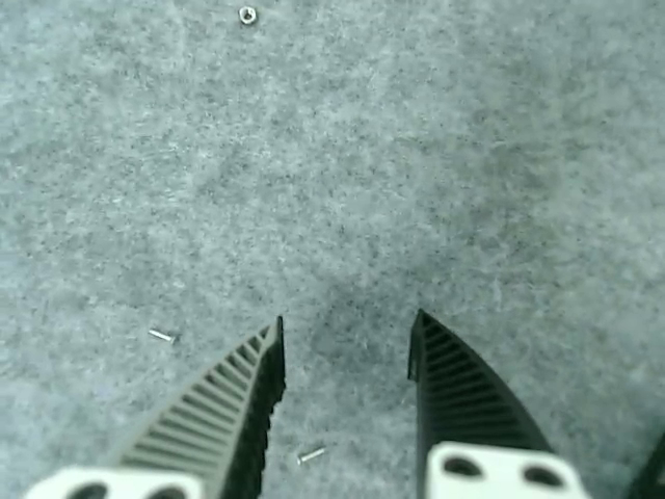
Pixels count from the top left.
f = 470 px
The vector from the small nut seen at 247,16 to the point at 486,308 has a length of 12.5 centimetres.
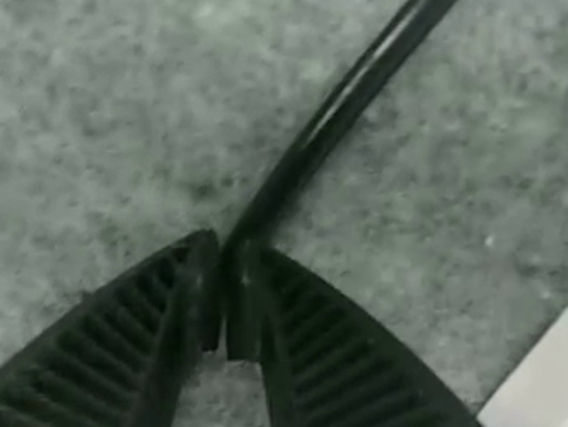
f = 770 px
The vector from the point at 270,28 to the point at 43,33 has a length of 3.1 centimetres.
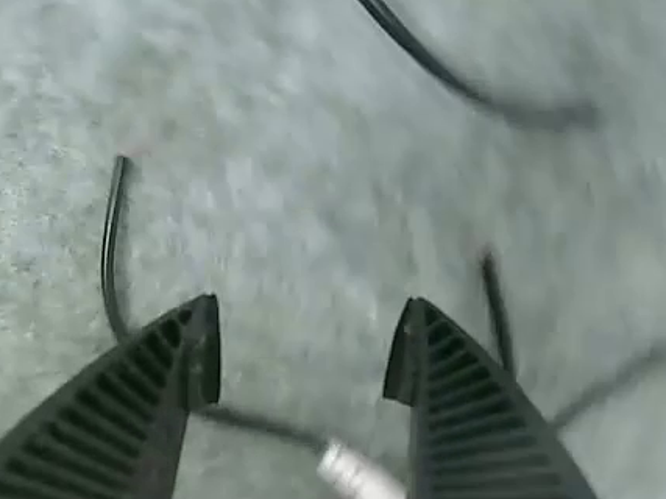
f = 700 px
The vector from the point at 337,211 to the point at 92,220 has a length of 7.1 centimetres.
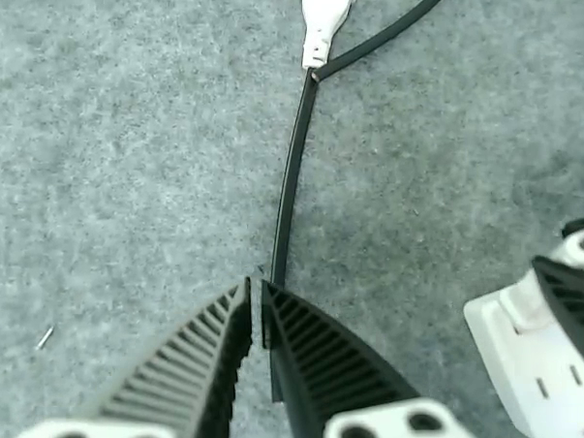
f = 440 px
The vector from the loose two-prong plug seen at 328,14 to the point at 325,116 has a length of 4.0 centimetres.
